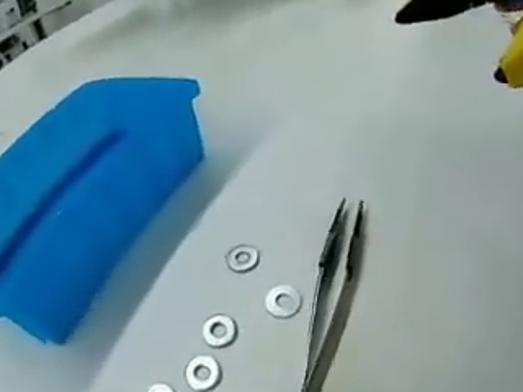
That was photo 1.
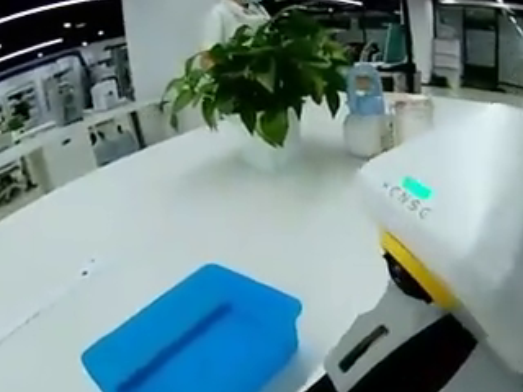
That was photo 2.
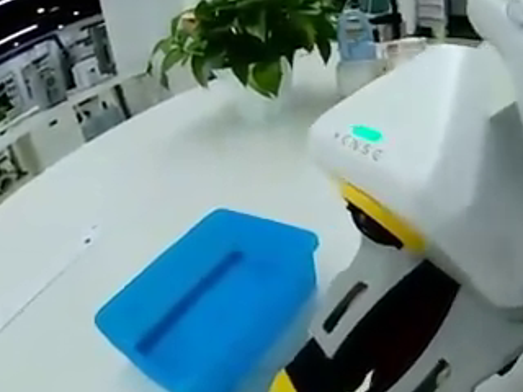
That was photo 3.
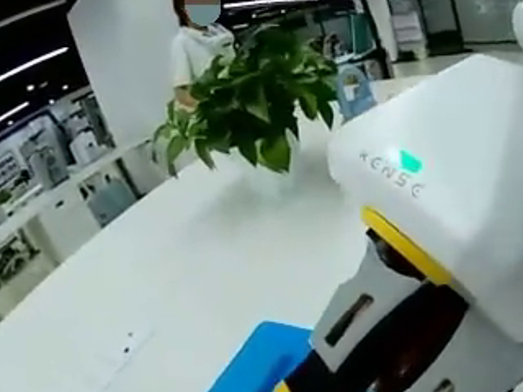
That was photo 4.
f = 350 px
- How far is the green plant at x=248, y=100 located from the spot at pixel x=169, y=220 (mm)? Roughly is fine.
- 397 millimetres
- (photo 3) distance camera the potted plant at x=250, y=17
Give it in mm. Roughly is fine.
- 549 millimetres
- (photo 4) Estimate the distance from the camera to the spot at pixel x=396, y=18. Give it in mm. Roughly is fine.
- 4637 millimetres
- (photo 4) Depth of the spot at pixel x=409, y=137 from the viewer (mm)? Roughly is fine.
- 68 millimetres
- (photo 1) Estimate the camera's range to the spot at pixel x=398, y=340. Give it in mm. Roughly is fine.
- 129 millimetres
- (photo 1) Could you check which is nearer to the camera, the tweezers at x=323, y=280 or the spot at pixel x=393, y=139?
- the tweezers at x=323, y=280
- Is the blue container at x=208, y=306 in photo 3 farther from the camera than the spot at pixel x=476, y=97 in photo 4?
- yes
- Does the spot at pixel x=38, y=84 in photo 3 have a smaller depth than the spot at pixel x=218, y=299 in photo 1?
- no
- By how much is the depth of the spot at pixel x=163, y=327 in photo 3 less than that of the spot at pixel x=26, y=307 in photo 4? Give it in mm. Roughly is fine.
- 407 millimetres
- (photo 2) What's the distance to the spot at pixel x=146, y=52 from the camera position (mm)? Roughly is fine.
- 2848 millimetres
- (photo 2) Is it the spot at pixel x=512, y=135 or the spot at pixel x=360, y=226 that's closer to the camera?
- the spot at pixel x=512, y=135
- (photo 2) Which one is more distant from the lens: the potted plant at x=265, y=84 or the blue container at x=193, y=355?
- the potted plant
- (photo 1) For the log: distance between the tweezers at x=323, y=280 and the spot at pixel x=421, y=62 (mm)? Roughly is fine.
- 274 millimetres
